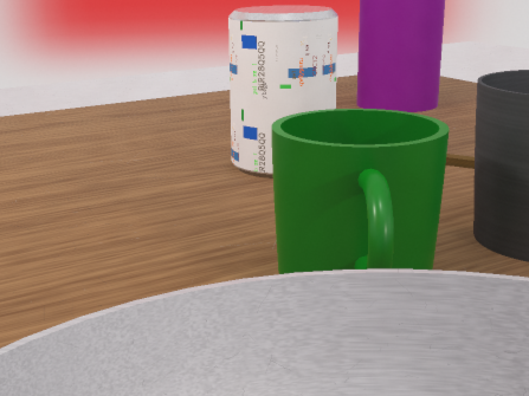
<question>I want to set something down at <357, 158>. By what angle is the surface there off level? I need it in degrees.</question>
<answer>89</answer>
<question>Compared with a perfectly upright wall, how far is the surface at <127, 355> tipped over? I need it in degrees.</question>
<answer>3</answer>
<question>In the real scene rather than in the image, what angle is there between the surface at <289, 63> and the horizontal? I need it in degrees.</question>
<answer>90</answer>
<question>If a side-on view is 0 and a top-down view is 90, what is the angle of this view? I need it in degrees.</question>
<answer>18</answer>
